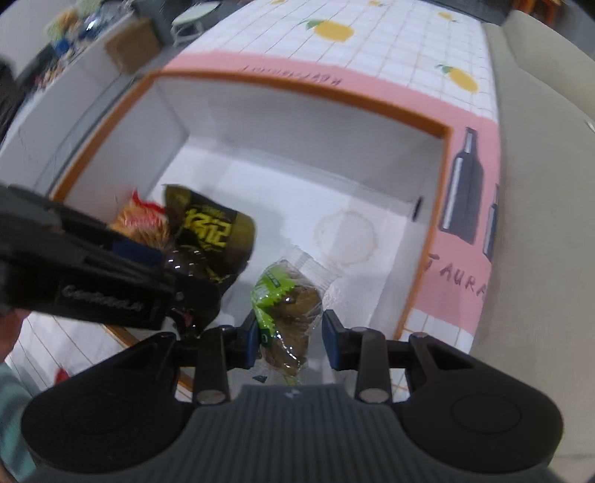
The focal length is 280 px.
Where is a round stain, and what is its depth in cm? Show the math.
Location: (346, 235)
Edges: (318, 245), (374, 230)
Size in pixels = √((374 - 318)² + (245 - 230)²) = 58 px
Physical size ≈ 5.5 cm
Depth = focal length · physical size / size in pixels = 280 · 5.5 / 58 = 26.6 cm
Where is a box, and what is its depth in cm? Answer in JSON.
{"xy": [135, 46], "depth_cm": 101.7}
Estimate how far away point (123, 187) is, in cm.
26.2
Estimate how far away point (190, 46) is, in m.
0.432
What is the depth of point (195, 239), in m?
0.163
